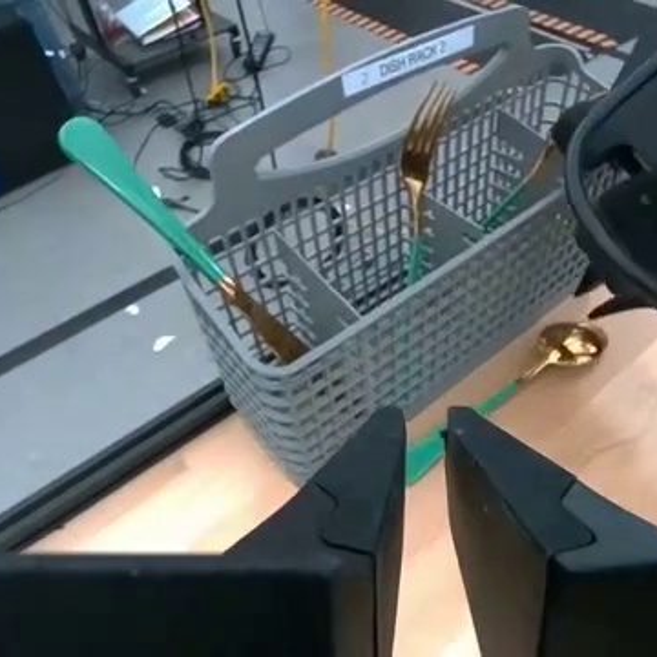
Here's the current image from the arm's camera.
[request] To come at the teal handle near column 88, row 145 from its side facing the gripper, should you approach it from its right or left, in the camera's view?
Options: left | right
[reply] right
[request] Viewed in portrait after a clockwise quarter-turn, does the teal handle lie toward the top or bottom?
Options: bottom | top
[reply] top
